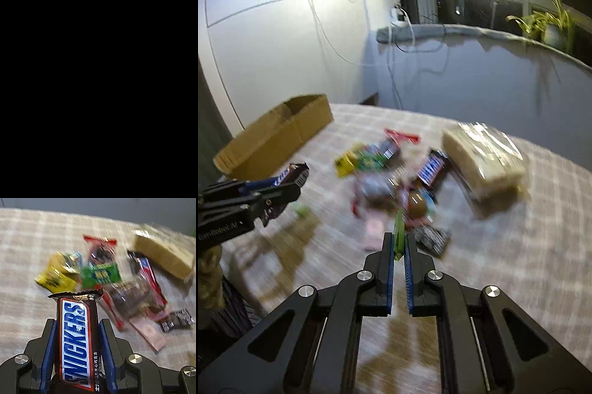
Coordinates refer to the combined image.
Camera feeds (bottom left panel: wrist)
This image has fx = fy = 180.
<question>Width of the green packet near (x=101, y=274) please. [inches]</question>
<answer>About 0.9 in</answer>
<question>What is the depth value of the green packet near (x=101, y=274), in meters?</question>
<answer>About 0.216 m</answer>
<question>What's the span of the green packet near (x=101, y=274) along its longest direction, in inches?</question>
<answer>About 1.8 in</answer>
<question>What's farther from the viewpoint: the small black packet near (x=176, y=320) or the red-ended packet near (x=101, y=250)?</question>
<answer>The red-ended packet</answer>
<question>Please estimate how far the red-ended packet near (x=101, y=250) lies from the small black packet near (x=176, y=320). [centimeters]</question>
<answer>About 13.5 cm</answer>
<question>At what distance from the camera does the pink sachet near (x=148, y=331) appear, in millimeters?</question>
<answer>About 190 mm</answer>
